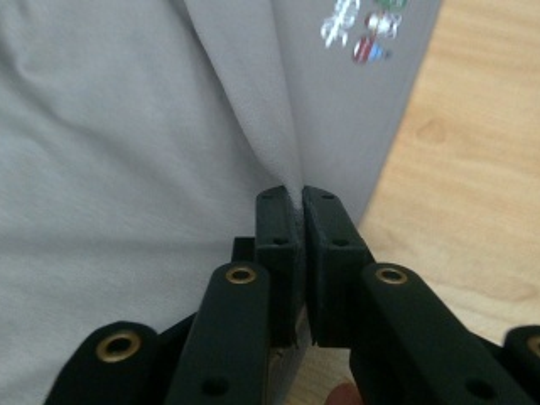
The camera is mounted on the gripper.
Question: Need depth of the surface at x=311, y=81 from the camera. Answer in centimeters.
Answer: 16.8cm.

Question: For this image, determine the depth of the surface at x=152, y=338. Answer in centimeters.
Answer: 6.0cm.

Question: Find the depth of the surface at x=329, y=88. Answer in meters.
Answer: 0.167m.

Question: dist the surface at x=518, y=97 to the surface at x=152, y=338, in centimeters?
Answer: 19.3cm.

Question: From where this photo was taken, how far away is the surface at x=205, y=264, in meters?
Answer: 0.112m.

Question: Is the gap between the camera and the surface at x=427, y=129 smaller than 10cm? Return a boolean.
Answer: False

